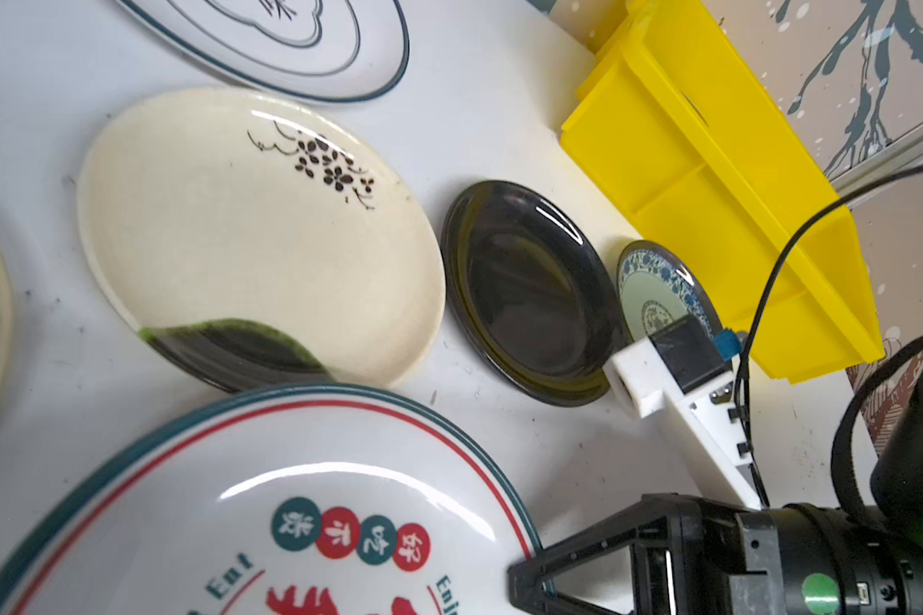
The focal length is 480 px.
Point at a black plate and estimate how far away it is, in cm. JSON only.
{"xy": [530, 289], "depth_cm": 32.3}
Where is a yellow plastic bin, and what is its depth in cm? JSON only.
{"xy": [677, 132], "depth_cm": 36.8}
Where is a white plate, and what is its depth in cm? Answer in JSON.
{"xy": [193, 537], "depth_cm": 16.2}
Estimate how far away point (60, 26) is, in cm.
20.5
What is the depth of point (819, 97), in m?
0.647
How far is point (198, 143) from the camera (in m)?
0.218
